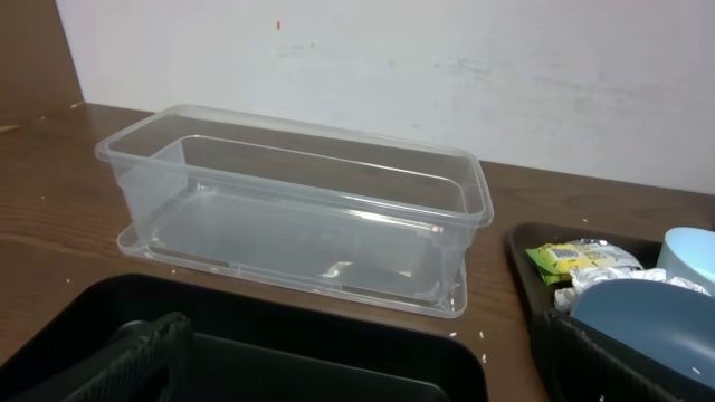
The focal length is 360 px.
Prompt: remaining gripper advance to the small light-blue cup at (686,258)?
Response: 21.7 cm

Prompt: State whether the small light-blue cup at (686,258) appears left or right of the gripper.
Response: right

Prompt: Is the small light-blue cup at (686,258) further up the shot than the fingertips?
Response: yes

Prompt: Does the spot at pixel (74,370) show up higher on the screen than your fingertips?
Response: no

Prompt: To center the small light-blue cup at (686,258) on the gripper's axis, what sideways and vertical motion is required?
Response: 31.5 cm to the right, then 12.9 cm down

